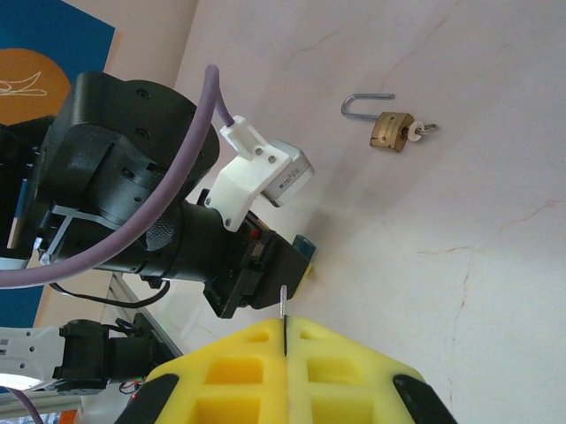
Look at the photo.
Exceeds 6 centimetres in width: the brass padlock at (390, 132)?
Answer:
no
